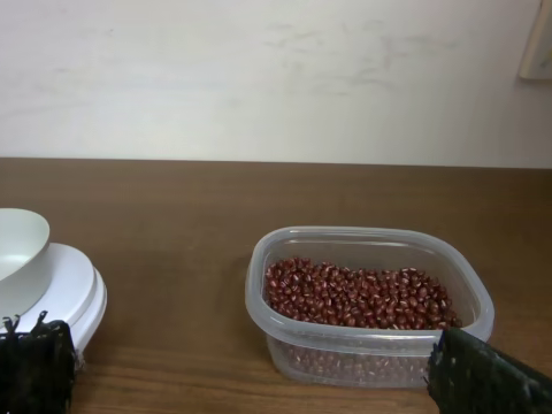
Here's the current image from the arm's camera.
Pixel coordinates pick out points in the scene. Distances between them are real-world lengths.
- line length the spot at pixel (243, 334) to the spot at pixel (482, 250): 11.3 inches
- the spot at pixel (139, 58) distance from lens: 21.8 inches
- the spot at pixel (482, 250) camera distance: 16.8 inches
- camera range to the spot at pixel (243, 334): 12.3 inches
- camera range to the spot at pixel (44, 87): 22.7 inches
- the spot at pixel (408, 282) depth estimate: 11.9 inches
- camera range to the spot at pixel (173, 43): 21.4 inches
